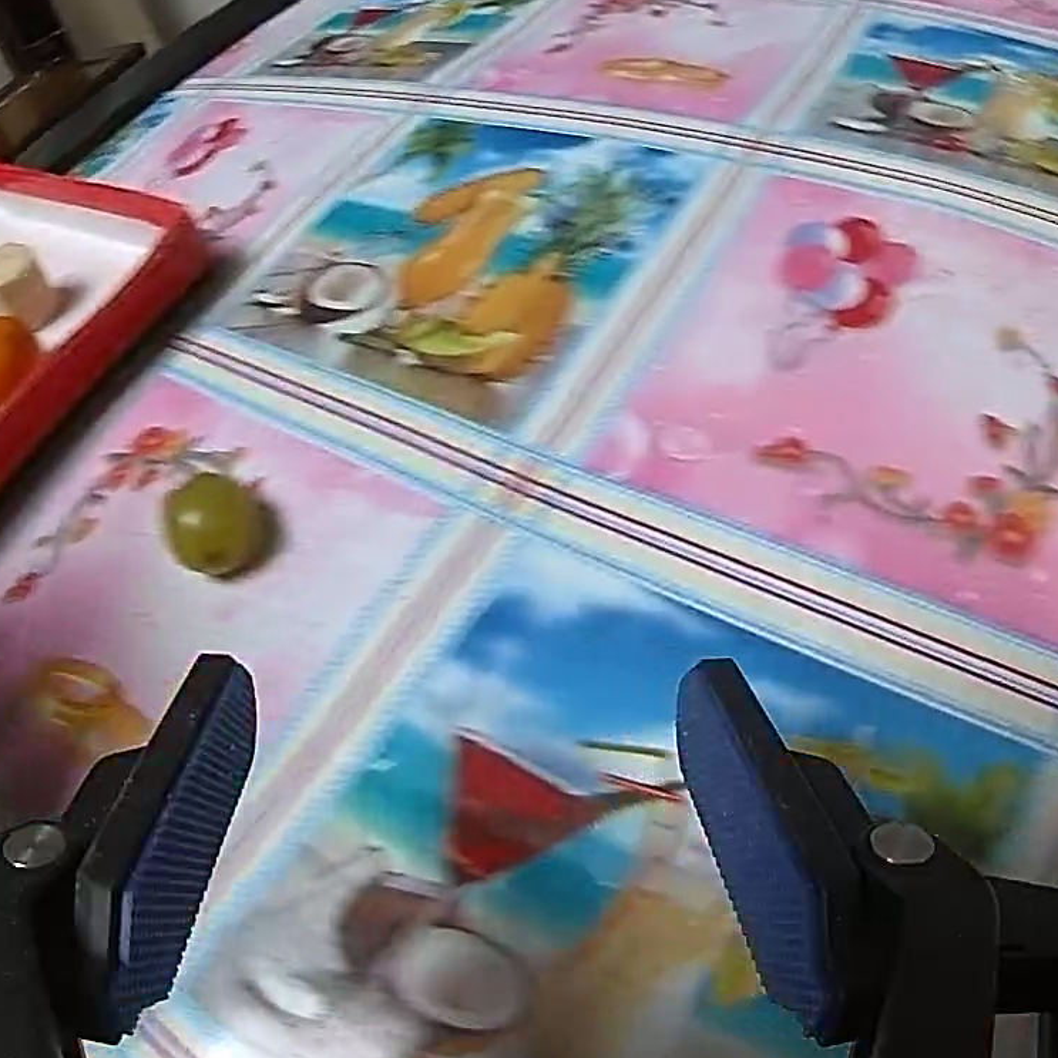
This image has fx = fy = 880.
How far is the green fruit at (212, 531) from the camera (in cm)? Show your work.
Real size ≈ 2.6 cm
Opposite edges: (179, 565), (253, 490)
Size in the image = √((253 - 179)² + (565 - 490)²) = 105 px
Depth = focal length × real size / size in the image = 880 × 2.6 / 105 = 21.8 cm
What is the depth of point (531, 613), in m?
0.189
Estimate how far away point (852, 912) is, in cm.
6.5
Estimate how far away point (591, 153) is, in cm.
29.4
